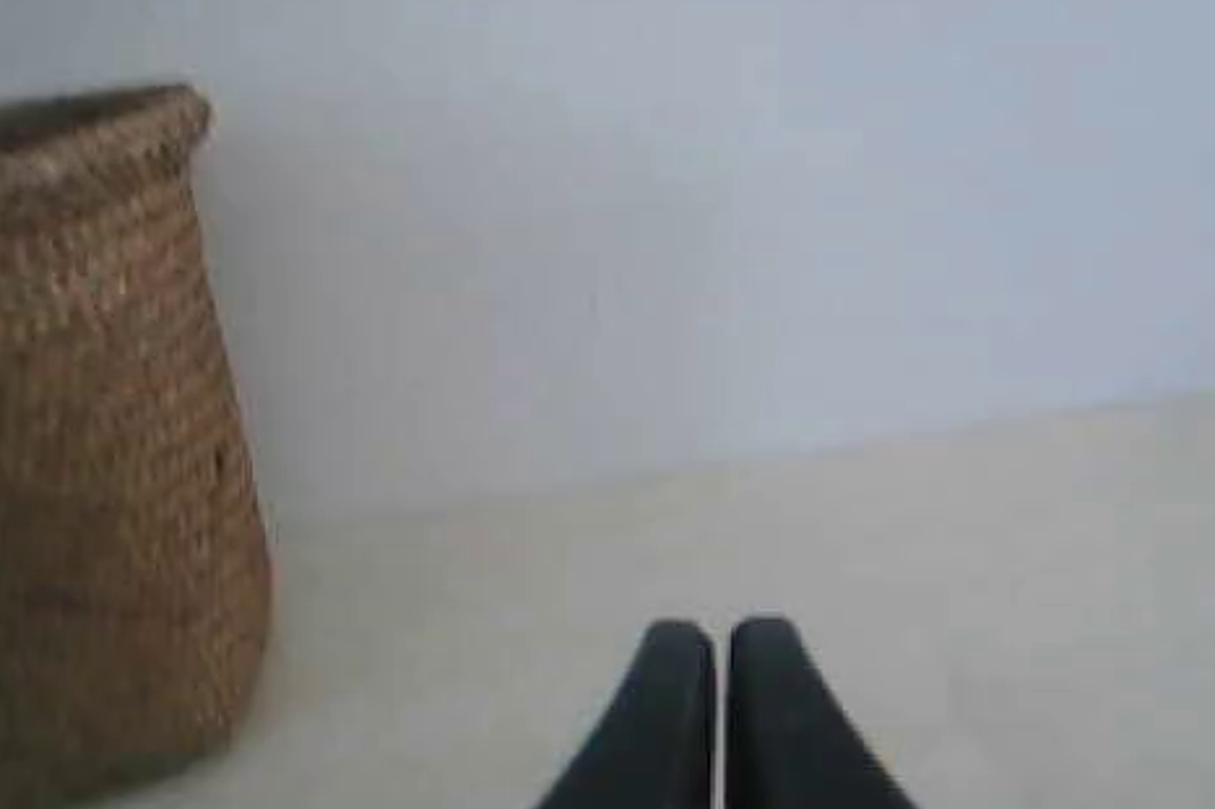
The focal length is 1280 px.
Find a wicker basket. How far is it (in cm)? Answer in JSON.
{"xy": [89, 568], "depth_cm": 46.7}
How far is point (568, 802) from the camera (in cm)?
8.3
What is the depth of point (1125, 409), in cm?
71.1
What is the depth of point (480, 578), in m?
0.62
